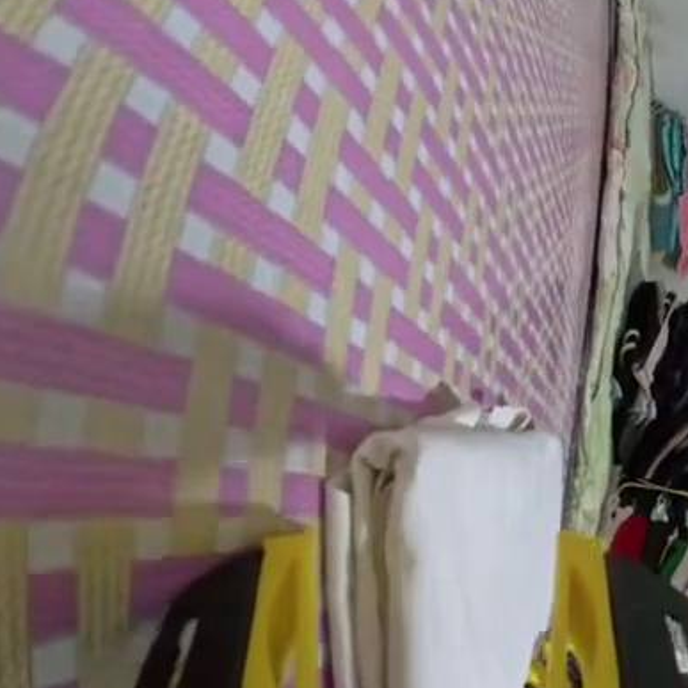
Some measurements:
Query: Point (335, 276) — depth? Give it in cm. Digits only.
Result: 17.5
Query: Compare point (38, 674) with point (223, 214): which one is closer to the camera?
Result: point (38, 674)
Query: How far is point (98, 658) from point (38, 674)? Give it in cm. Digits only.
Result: 1.5
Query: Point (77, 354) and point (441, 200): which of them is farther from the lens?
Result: point (441, 200)
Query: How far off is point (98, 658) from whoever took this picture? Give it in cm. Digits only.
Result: 8.9
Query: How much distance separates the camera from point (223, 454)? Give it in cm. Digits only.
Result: 12.9
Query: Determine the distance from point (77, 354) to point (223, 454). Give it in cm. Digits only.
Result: 4.7
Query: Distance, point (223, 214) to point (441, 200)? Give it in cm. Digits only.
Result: 15.1
